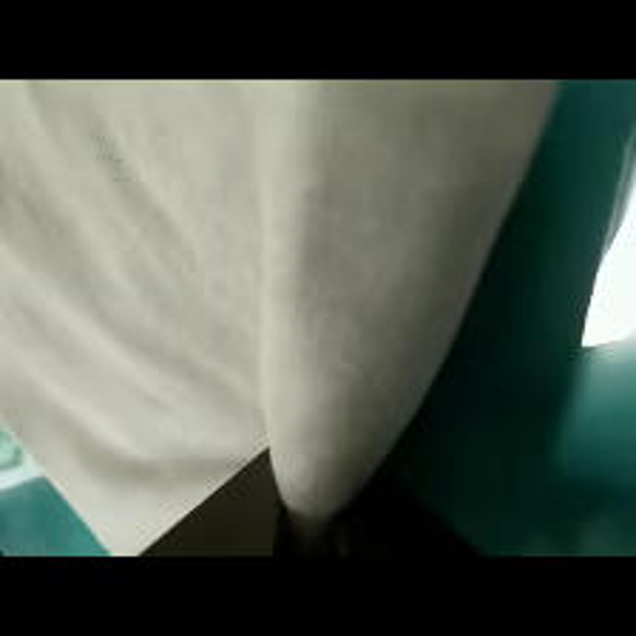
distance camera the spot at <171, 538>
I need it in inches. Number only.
4.3

